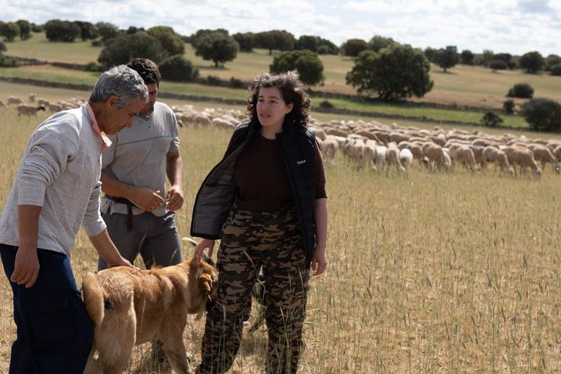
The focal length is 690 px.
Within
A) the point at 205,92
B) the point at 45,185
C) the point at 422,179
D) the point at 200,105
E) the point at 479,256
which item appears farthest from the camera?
the point at 205,92

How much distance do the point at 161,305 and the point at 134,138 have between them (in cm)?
132

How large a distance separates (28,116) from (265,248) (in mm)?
23421

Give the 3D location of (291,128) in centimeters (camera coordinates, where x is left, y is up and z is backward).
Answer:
(-7, 38, -458)

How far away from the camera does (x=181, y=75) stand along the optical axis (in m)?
63.5

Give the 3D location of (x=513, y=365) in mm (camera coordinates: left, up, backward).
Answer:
(-1872, -1437, -5636)

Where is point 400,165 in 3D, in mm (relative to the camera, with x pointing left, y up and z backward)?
(-3193, 587, -18538)

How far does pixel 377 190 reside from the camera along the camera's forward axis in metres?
14.7

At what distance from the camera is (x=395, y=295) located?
7.14 metres

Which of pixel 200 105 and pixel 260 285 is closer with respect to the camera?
pixel 260 285

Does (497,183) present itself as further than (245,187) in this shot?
Yes

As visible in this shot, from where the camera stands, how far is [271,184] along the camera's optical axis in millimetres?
4602

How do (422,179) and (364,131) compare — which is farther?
(364,131)

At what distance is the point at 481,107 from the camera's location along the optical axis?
60209 millimetres

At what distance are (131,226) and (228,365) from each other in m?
1.28

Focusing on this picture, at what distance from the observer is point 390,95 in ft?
209

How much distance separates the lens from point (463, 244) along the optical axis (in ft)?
32.2

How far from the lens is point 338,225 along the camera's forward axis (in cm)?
1047

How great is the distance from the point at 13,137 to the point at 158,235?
45.4 ft

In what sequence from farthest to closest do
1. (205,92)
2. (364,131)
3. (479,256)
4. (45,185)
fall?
(205,92), (364,131), (479,256), (45,185)

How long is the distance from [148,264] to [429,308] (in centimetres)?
295

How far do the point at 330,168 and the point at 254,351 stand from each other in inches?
478

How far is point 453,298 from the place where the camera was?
290 inches
